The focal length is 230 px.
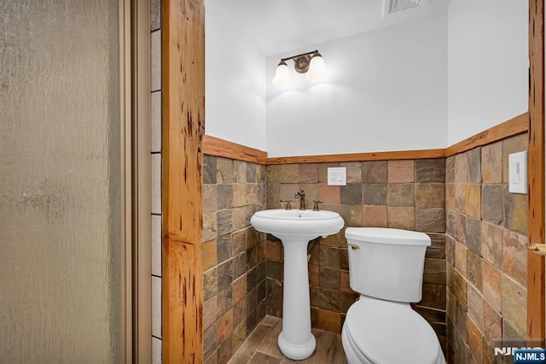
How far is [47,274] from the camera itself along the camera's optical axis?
1.80 ft

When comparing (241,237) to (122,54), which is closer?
(122,54)

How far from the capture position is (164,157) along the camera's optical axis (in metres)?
0.73

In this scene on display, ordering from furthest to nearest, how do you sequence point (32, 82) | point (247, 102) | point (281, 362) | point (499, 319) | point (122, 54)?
point (247, 102)
point (281, 362)
point (499, 319)
point (122, 54)
point (32, 82)

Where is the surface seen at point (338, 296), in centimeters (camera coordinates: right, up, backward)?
(46, -81, -163)

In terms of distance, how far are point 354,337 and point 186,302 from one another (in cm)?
72

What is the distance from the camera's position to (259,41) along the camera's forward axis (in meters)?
1.76

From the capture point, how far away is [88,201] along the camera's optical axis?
0.63 m

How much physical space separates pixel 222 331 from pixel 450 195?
5.07ft

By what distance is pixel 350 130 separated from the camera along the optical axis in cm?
167

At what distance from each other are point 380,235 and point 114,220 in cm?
129

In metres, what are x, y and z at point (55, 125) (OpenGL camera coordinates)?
(-0.53, 0.14, -0.56)

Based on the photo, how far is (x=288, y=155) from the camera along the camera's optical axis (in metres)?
1.83

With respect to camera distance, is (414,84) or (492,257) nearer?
(492,257)

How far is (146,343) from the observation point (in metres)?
0.74

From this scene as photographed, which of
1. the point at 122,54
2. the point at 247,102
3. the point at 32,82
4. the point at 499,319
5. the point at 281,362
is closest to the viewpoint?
the point at 32,82

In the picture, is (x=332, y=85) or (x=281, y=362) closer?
(x=281, y=362)

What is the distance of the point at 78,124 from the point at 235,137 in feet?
3.19

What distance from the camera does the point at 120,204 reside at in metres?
0.69

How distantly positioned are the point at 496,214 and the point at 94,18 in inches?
58.8

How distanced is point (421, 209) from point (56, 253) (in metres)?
1.72

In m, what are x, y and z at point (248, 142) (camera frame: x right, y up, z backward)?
(-0.18, 0.29, -1.67)

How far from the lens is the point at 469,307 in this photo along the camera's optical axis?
1.08m
